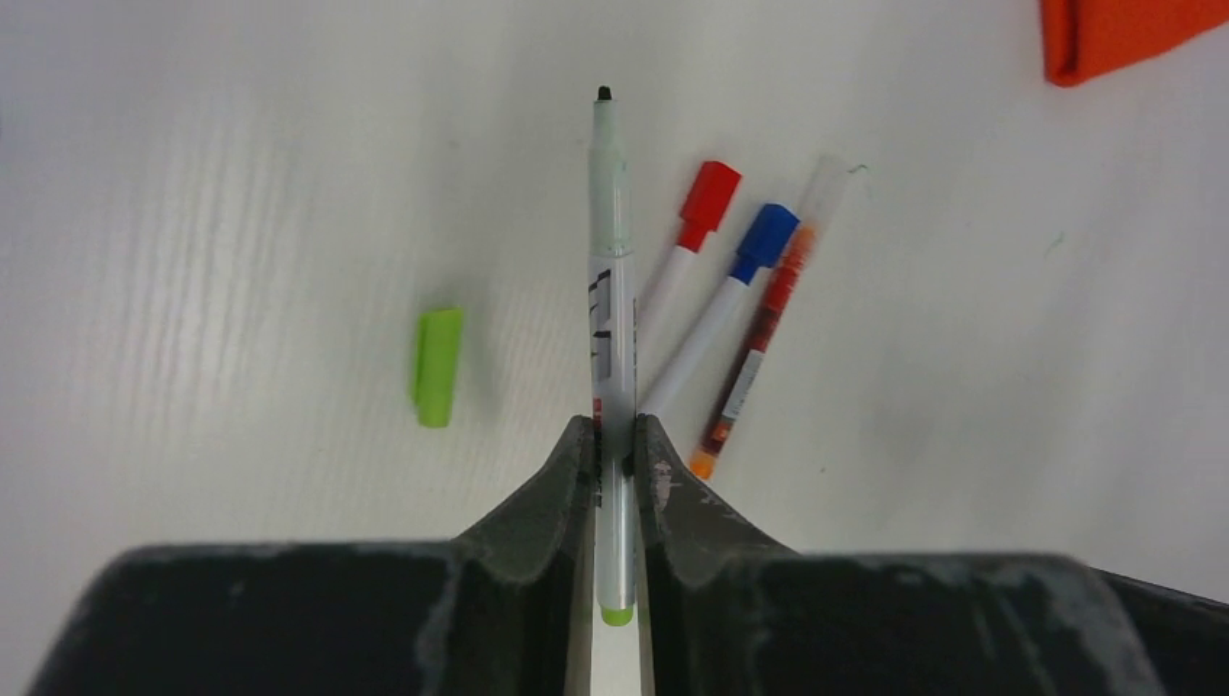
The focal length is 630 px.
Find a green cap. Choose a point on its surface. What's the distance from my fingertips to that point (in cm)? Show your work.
Where the fingertips would meet: at (616, 428), depth: about 14.9 cm
Green cap: at (436, 366), depth: about 20.8 cm
Forward = object depth - fingertip depth = 20.8 - 14.9 = 5.9 cm
Right of the fingertips: about -6.0 cm
Down from the fingertips: about -1.3 cm
Total distance = sqrt(forward^2 + right^2 + down^2) = sqrt(5.9^2 + (-6.0)^2 + (-1.3)^2) = 8.5 cm
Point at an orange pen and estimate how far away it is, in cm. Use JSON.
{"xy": [757, 348], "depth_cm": 25.5}
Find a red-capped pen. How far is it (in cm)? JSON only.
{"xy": [689, 239], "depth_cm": 23.3}
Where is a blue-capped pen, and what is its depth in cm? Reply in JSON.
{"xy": [725, 305], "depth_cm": 24.4}
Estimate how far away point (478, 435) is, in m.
0.227
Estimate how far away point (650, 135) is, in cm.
22.6
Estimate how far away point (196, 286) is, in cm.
18.4
